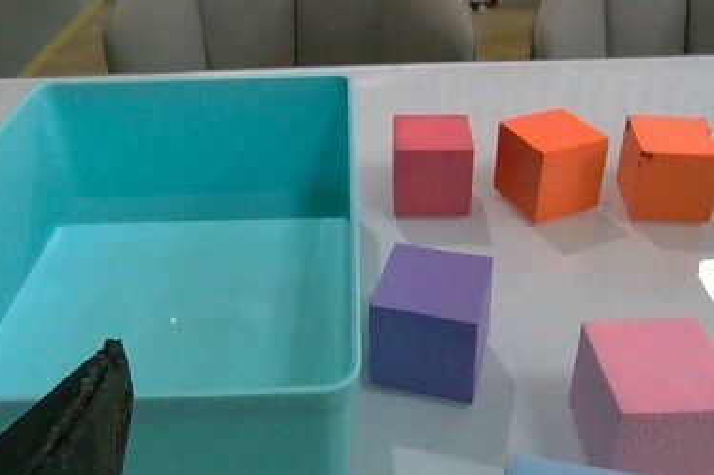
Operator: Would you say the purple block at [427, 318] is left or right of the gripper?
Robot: right
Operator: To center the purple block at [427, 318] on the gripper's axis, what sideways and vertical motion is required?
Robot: right: 3.1 centimeters, down: 18.9 centimeters
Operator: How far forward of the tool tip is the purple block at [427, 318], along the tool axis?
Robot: ~22.5 centimeters
